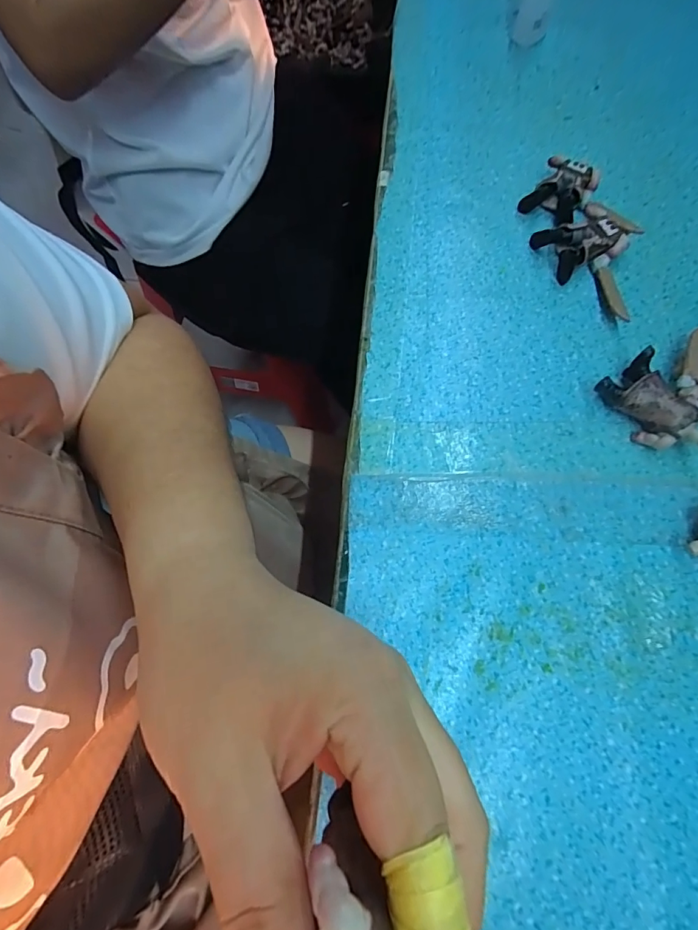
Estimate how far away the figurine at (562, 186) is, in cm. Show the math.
Endpoints: (562, 157), (522, 215)
Physical size: about 4.8 cm
Apparent size = sqrt((562 - 522)^2 + (215 - 157)^2) = 70 px
Focal length: about 430 px
Distance = focal length * physical size / apparent size = 430 * 4.8 / 70 = 29.5 cm
